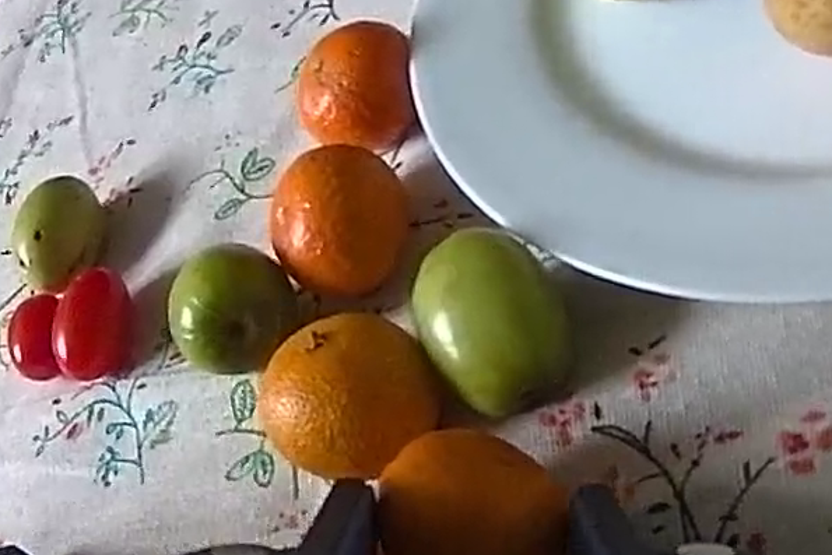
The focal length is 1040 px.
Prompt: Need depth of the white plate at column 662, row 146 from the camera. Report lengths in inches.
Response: 8.1 in

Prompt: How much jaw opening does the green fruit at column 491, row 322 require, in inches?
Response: 1.0 in

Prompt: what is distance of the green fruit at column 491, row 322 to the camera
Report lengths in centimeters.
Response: 18.5 cm

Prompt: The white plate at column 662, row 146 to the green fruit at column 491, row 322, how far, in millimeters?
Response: 53 mm

